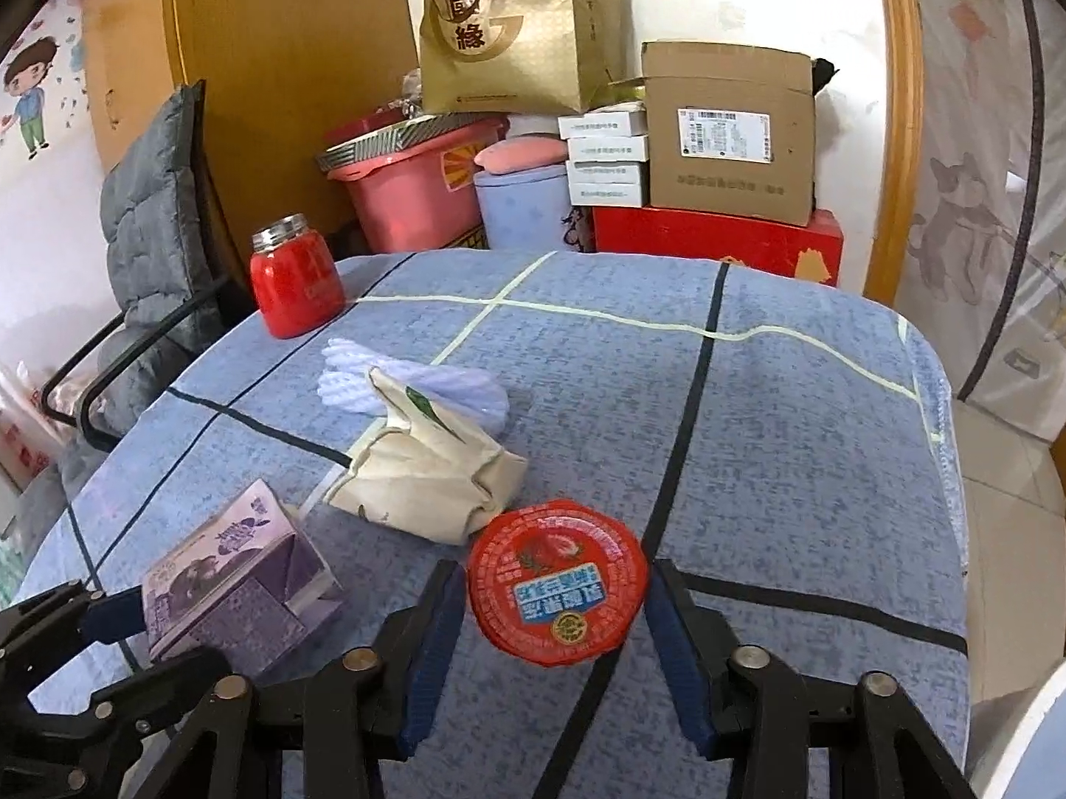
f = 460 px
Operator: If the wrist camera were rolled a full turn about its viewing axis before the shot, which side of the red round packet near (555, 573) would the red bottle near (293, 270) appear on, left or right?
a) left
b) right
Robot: a
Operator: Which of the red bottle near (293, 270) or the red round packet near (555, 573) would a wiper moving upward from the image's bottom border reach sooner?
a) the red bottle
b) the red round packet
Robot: b
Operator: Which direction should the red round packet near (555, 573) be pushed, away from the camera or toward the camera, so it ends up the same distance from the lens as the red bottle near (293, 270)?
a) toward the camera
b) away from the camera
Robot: b
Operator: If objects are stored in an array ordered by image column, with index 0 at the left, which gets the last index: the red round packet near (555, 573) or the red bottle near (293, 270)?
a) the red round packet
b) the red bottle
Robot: a
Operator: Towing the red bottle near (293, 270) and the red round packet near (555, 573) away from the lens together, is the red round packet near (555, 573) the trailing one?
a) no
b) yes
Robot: b
